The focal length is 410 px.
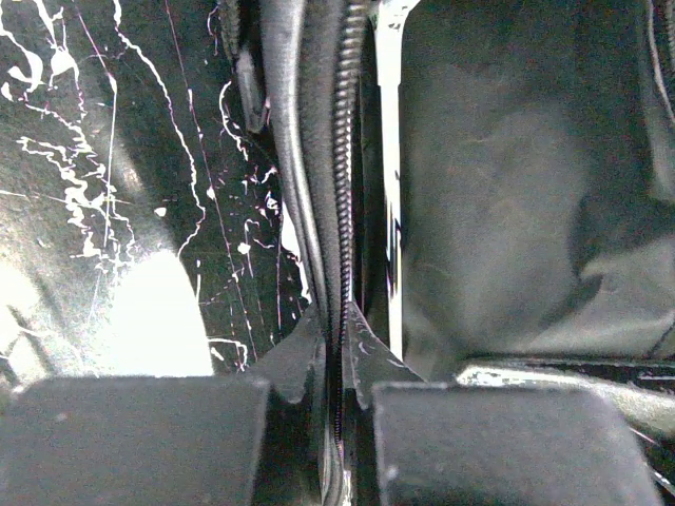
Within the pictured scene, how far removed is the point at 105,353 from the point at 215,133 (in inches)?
4.98

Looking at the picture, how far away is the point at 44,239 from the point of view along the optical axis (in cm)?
18.3

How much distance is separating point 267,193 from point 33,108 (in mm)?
112

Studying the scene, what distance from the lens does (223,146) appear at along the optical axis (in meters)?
0.22

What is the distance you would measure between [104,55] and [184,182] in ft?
0.21

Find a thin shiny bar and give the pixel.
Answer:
[388, 159]

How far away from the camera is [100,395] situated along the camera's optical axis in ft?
0.11

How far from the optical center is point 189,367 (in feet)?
0.77

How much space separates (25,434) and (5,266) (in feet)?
0.63

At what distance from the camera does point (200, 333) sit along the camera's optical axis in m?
0.23

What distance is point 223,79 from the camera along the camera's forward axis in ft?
0.68

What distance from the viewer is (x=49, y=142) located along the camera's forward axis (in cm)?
17.6

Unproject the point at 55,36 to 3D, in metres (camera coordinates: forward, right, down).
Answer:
(0.169, -0.118, -0.092)

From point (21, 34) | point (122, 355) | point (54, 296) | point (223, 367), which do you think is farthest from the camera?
point (223, 367)

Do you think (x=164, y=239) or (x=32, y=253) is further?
(x=164, y=239)

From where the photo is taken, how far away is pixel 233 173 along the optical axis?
0.22 metres

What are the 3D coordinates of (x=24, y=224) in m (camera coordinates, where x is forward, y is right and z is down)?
(0.178, -0.138, -0.014)

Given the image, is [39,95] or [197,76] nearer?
[39,95]
